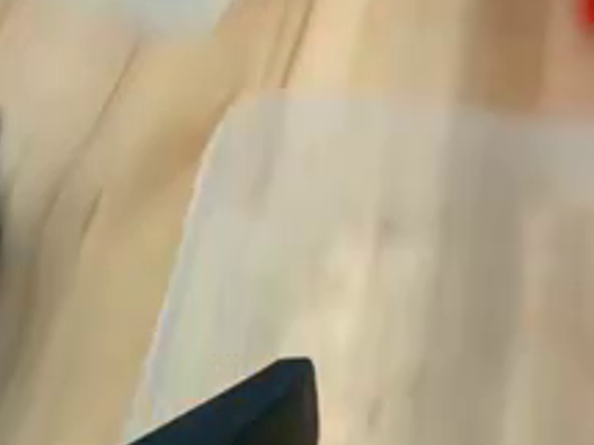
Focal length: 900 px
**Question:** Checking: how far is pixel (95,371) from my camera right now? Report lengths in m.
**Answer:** 0.348 m

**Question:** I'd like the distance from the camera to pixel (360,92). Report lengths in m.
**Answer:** 0.402 m

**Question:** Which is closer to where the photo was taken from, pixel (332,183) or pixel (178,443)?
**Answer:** Pixel (178,443)

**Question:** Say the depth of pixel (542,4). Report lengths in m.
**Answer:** 0.419 m

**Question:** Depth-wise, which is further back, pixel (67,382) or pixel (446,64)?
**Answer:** Pixel (446,64)

